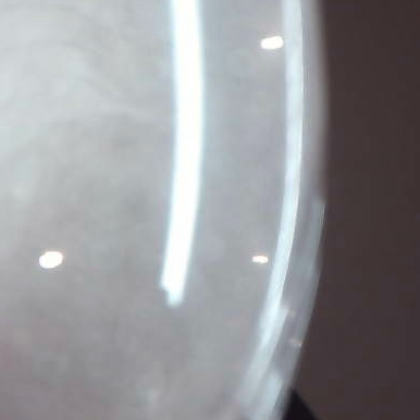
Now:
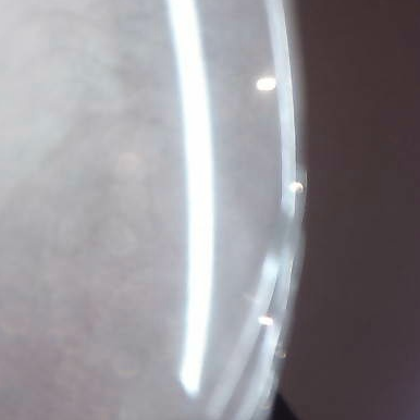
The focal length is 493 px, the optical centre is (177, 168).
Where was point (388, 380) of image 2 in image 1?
out of view
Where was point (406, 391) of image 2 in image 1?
out of view
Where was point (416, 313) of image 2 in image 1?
out of view
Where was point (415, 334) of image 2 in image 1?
out of view
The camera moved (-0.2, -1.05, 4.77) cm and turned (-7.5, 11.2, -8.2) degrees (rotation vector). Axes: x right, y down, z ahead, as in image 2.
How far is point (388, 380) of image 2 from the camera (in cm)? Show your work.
Match in image 1: out of view, so can't triangulate
Estimated depth: about 42.3 cm
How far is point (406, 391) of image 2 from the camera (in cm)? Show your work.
Match in image 1: out of view, so can't triangulate
Estimated depth: about 42.1 cm
